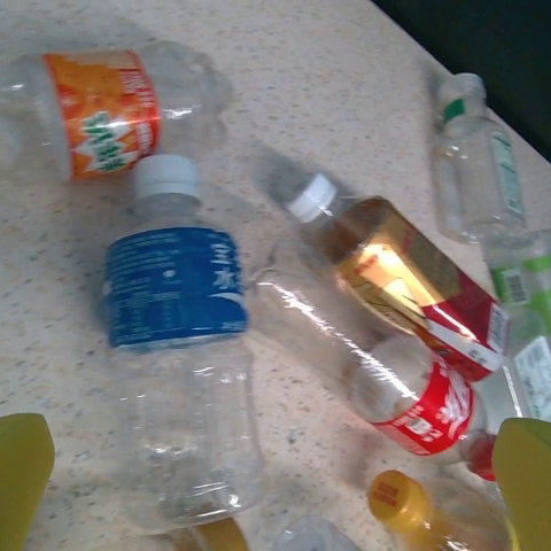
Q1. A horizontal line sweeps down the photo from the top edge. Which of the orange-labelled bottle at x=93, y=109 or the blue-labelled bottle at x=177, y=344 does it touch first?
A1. the orange-labelled bottle

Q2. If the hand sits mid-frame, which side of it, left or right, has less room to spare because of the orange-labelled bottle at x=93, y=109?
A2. left

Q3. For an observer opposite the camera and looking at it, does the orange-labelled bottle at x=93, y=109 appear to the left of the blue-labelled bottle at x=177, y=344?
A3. no

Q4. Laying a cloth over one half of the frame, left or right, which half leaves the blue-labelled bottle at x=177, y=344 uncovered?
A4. right

